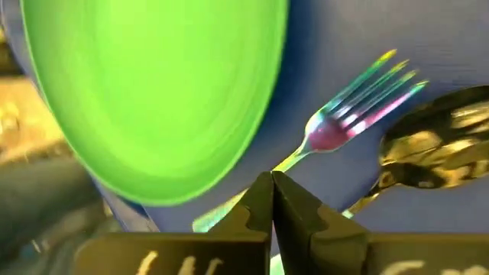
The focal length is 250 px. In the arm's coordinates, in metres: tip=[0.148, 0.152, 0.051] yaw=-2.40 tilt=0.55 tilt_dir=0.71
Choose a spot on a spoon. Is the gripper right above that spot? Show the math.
Spoon: pixel (433, 157)
Going straight down, the gripper lands at: (307, 145)
Gap right in the picture ~ 0.063 m
Gap up in the picture ~ 0.006 m, after correcting for the viewing angle (in raw pixels, the point is below the landing spot)
Picture right, in the arm's axes = (cos(yaw), sin(yaw)) = (cos(-2.40), sin(-2.40)) = (-0.737, -0.675)
Picture up, in the arm's axes = (-sin(yaw), cos(yaw)) = (0.675, -0.737)
Move = gap right * picture right + gap up * picture up = 0.063 * (-0.737, -0.675) + 0.006 * (0.675, -0.737) = (-0.042, -0.047) m
New position = tip + move = (0.148, 0.152) + (-0.042, -0.047) = (0.106, 0.105) m
Distance to move = sqrt((-0.042)**2 + (-0.047)**2) = 0.063 m
Lined up (within 0.02 m)? 0.063 >= 0.02, so no
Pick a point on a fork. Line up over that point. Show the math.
Fork: pixel (357, 108)
Going straight down, the gripper lands at: (307, 145)
Gap right in the picture ~ 0.024 m
Gap up in the picture ~ 0.025 m
Picture right, in the arm's axes = (cos(yaw), sin(yaw)) = (cos(-2.40), sin(-2.40)) = (-0.737, -0.675)
Picture up, in the arm's axes = (-sin(yaw), cos(yaw)) = (0.675, -0.737)
Move = gap right * picture right + gap up * picture up = 0.024 * (-0.737, -0.675) + 0.025 * (0.675, -0.737) = (-0.001, -0.035) m
New position = tip + move = (0.148, 0.152) + (-0.001, -0.035) = (0.147, 0.117) m
Distance to move = sqrt((-0.001)**2 + (-0.035)**2) = 0.035 m
Lined up already (within 0.02 m)? 0.035 >= 0.02, so no
